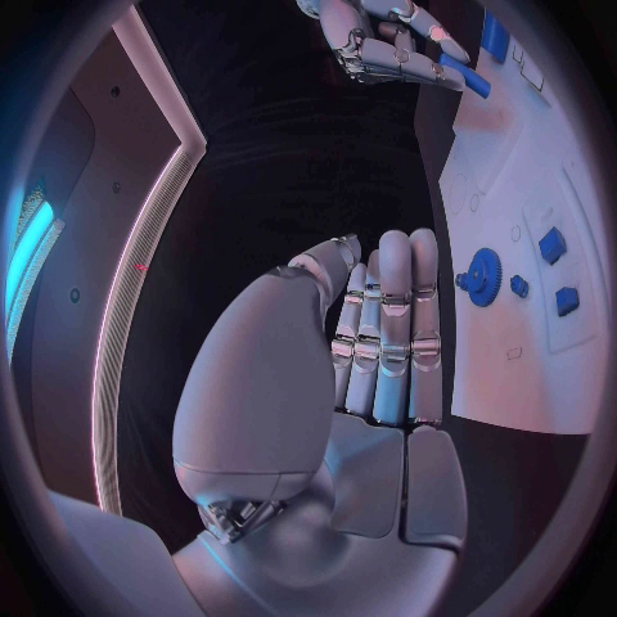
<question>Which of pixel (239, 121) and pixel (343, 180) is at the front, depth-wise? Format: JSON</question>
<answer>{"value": "pixel (343, 180)"}</answer>
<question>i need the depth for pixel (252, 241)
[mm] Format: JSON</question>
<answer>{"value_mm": 743}</answer>
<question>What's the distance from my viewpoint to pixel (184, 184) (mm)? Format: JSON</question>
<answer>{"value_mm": 1132}</answer>
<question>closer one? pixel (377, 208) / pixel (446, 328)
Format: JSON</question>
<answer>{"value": "pixel (446, 328)"}</answer>
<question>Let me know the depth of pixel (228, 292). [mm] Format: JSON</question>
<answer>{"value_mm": 718}</answer>
